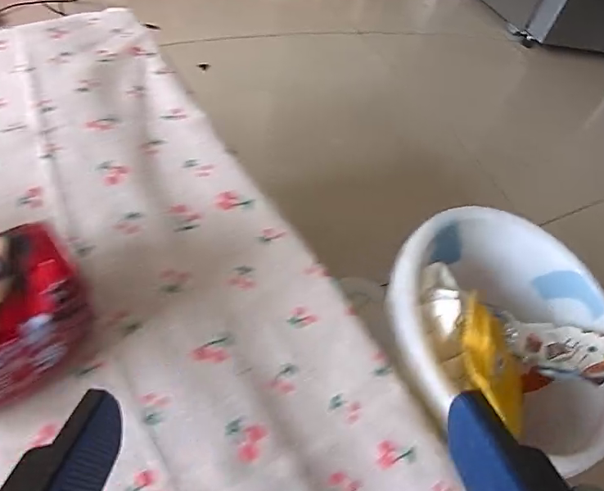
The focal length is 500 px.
Roughly how far is the spot at 495,480 from the spot at 169,298 in the actual scene (cm)? Roughly is fine. Format: JSON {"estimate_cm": 17}
From this vantage point, how far off is the spot at 469,7 (cm)? Roughly is fine. Format: JSON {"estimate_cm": 145}
which of the spot at 495,480 and the spot at 207,403 does the camera see from farther away
Format: JSON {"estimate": "spot at 207,403"}
Report the depth value at the spot at 439,474. Report lengths in cm. Roughly is fine. Format: JSON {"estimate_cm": 21}
What's the distance from my viewpoint to the spot at 386,111 (cm)? Roughly is fine. Format: JSON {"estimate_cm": 92}
